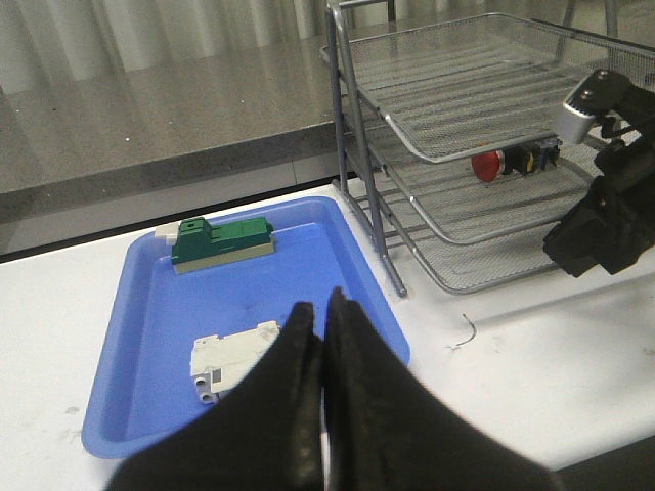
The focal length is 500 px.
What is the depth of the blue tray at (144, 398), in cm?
46.1
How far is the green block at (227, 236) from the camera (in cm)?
57.9
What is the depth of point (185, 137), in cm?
73.2
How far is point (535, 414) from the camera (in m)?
0.375
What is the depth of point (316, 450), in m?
0.071
